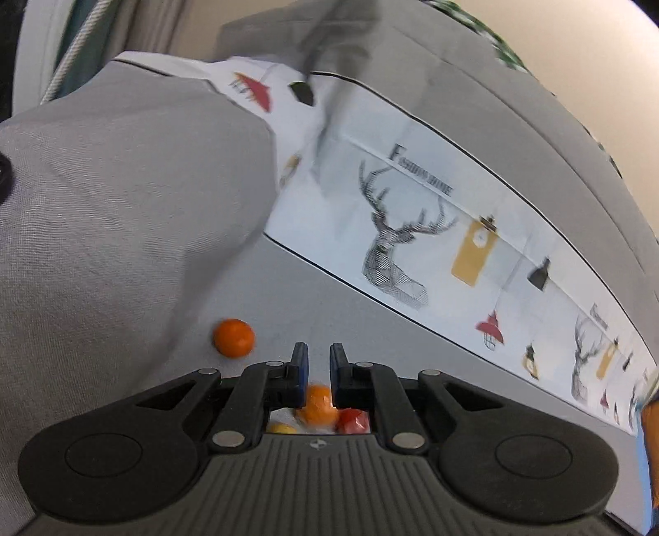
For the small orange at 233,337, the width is 4.1 centimeters.
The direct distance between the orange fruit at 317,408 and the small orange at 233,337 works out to 10.0 centimeters.
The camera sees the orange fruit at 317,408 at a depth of 25.5 centimeters.
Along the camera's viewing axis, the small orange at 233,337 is 27.1 centimeters out.
